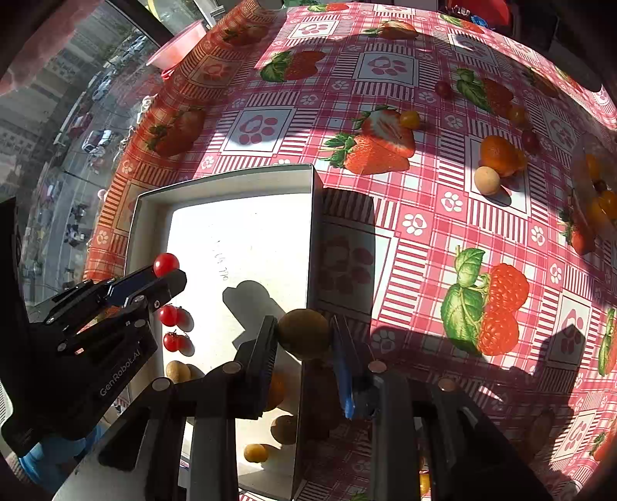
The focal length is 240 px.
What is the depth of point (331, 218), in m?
0.189
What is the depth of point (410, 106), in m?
0.182
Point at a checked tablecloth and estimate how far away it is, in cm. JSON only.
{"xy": [424, 239], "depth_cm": 16.6}
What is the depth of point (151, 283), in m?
0.137
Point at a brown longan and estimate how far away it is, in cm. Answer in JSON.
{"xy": [305, 334], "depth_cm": 10.5}
